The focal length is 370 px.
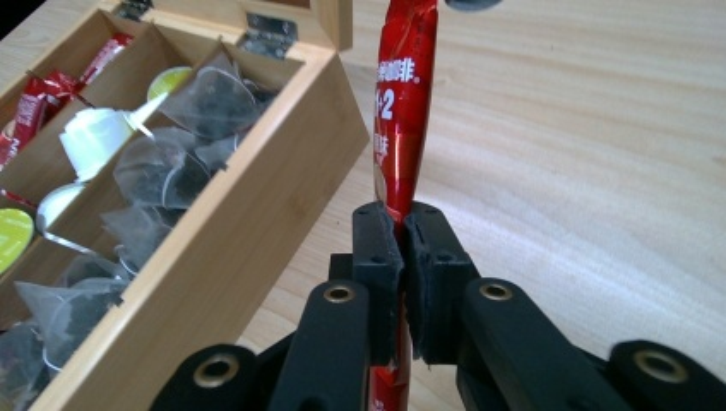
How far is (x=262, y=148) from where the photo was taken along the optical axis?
0.171 meters

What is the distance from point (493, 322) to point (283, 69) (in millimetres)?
182

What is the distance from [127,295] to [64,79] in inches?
7.82

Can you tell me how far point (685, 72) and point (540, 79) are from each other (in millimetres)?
77

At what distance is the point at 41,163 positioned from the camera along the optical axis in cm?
22.5

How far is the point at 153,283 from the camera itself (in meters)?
0.149

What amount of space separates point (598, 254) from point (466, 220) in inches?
2.57

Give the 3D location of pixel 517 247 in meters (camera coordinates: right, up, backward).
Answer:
(0.081, -0.022, -0.193)

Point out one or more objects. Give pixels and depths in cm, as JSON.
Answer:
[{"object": "red stick sachet", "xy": [399, 110], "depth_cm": 9.9}]

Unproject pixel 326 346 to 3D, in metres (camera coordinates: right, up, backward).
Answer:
(-0.006, -0.022, -0.058)

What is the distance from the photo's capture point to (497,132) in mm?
228

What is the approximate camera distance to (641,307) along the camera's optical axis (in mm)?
167

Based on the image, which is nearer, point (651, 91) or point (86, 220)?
point (86, 220)

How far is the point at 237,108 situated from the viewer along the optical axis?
204 mm

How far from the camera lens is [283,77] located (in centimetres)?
20.9

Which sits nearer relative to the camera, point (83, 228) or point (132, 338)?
point (132, 338)

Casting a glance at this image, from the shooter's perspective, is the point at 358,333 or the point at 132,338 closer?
the point at 358,333

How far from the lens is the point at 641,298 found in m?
0.169
